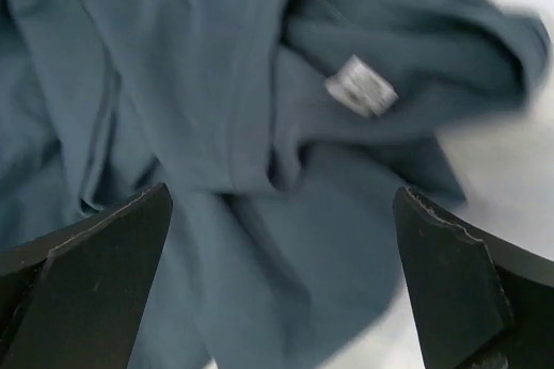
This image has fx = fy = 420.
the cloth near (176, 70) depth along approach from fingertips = 12.7 cm
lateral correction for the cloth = Left
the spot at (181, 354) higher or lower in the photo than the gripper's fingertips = Lower
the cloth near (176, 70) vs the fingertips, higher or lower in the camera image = Higher
